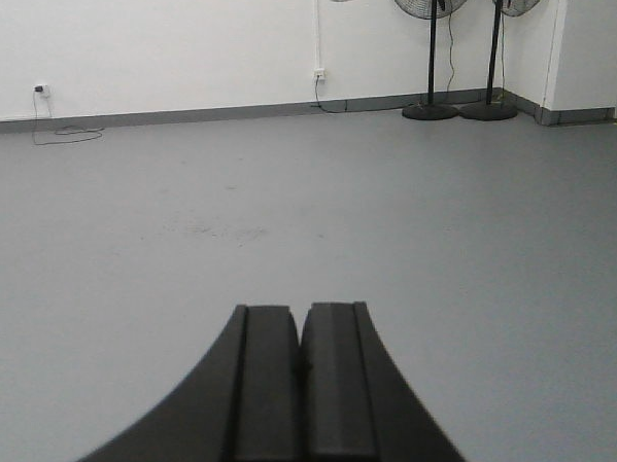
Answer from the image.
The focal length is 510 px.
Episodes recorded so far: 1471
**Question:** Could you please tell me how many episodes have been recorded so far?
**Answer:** 1471 episodes

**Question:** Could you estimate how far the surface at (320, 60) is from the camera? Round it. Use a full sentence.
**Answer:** From the viewpoint of this photo, the surface at (320, 60) is 3.7m away.

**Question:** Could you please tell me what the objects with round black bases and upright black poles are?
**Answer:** They are pedestal fans.

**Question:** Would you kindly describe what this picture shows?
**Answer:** A dark two-fingered gripper reaches into view over a mostly empty grey floor, with white walls, cables and two standing fans in the background.

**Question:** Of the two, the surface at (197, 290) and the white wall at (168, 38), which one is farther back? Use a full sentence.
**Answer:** Of the surface at (197, 290) and the white wall at (168, 38), the camera is farther from the white wall at (168, 38).

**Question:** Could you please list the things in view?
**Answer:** Gripper fingers, grey floor, white walls, fans, outlets, cables

